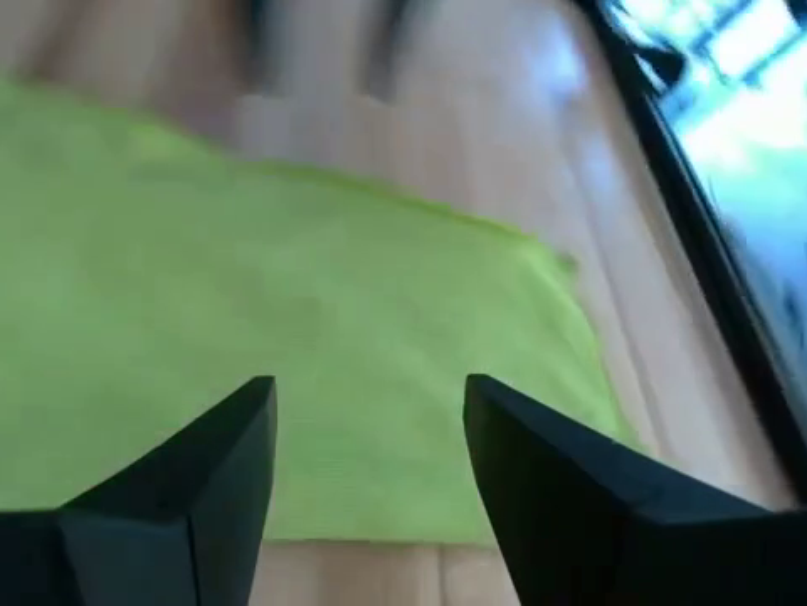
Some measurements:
Question: Relative to the gripper, how far over to the left or right is the towel seen at (197, 320), in inches? Answer in a sentence.
Answer: To line the gripper up with the towel seen at (197, 320), it needs to move 2.1in left.

